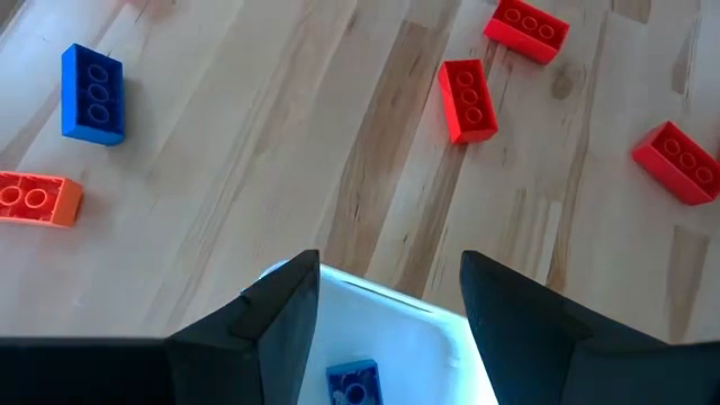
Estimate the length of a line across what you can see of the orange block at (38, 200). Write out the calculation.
Physical size ~ 3.3 cm
Endpoints: (36, 224), (41, 176)
Size in the image = sqrt((41 - 36)**2 + (224 - 176)**2) = 48 px
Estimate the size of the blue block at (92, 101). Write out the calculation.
Physical size ~ 6.7 cm
Endpoints: (92, 51), (92, 141)
Size in the image = 141 - 51 = 90 px
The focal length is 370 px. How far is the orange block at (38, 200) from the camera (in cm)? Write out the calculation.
Depth = focal length * physical size / size in the image = 370 * 3.3 / 48 = 25.4 cm
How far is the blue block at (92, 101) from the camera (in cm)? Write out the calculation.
Depth = focal length * physical size / size in the image = 370 * 6.7 / 90 = 27.5 cm
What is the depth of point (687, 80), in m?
0.333
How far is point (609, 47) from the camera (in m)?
0.335
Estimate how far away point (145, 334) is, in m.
0.244
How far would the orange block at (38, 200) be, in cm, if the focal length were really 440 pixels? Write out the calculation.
Depth = focal length * physical size / size in the image = 440 * 3.3 / 48 = 30.2 cm
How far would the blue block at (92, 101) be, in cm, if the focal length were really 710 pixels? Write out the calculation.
Depth = focal length * physical size / size in the image = 710 * 6.7 / 90 = 52.9 cm
